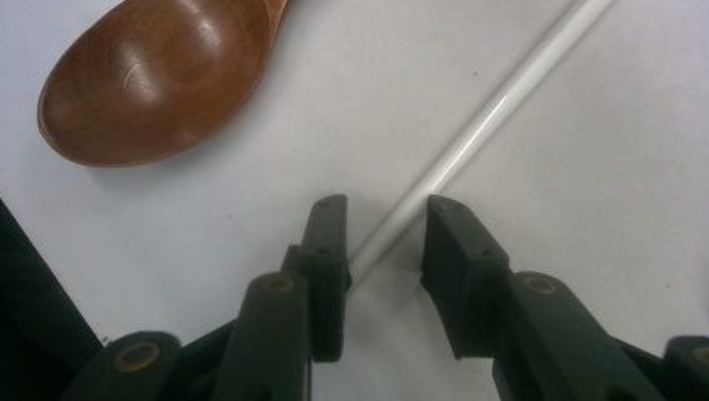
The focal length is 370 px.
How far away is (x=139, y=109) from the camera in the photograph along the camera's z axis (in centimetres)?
9.3

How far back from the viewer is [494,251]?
0.07 metres

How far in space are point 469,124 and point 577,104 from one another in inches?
1.31

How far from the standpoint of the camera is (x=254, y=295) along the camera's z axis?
0.203 ft

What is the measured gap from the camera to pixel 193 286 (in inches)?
4.40

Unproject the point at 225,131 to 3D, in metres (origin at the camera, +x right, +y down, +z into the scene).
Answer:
(-0.038, -0.021, 0.110)

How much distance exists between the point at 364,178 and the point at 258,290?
5.6 cm

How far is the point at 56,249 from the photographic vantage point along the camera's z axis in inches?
4.37

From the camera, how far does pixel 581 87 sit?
0.11 metres

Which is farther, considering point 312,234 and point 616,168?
point 616,168

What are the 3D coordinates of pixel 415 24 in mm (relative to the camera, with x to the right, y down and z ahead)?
(18, -52, 109)

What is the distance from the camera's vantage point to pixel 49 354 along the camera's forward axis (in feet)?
0.54

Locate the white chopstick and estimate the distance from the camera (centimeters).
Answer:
(493,110), 11.0 centimeters

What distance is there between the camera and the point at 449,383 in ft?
0.37

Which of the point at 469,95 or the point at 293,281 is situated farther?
the point at 469,95

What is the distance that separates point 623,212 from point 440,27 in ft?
0.26

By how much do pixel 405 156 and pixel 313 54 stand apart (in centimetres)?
4.1
